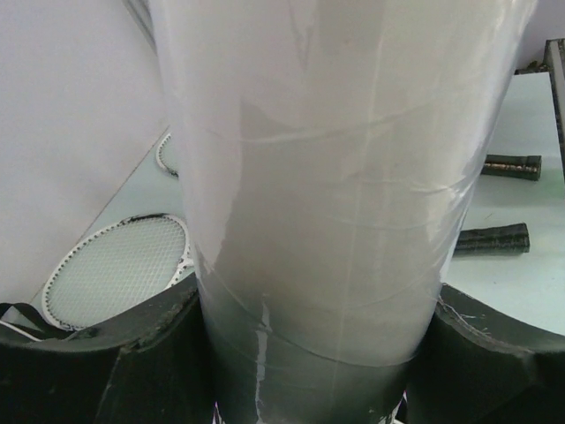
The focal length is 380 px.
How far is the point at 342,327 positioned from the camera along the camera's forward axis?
71 mm

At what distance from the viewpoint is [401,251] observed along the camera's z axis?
0.064 m

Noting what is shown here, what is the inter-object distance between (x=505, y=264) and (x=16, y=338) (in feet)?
1.963

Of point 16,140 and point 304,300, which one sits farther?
point 16,140

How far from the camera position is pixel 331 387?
0.080m

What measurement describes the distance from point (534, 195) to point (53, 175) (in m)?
0.705

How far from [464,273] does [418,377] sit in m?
0.318

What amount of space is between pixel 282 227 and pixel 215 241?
0.60 inches

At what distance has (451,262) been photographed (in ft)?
1.274

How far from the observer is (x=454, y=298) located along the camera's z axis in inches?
3.63

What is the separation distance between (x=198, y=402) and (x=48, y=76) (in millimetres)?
708

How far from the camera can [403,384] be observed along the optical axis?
0.093 metres

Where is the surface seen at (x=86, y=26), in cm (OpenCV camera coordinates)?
(-34.1, -32.5, 69.8)

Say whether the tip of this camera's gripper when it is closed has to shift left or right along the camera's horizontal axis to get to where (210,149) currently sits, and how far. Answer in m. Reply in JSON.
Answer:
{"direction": "left", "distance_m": 0.024}

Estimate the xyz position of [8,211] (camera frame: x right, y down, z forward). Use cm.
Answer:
(-40.3, -0.1, 60.2)

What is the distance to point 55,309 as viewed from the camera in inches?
22.26

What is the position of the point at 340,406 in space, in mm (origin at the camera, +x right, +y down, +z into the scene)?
(13, 44, 84)

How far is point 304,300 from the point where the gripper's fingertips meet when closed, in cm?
8.1

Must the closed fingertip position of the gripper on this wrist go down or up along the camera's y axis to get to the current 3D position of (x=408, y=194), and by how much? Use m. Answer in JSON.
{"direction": "up", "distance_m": 0.021}

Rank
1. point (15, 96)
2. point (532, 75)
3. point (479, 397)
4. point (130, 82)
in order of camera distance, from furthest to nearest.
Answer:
point (130, 82) > point (15, 96) > point (532, 75) > point (479, 397)

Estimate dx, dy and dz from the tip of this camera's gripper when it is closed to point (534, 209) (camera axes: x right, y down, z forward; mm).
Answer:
(264, -21, 241)

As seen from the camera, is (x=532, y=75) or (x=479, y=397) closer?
(x=479, y=397)

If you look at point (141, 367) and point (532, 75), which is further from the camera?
point (532, 75)

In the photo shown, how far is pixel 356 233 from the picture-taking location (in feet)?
0.199

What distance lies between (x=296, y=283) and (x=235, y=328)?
0.021m

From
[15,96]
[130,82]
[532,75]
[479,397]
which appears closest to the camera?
[479,397]

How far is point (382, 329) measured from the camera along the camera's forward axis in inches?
2.89
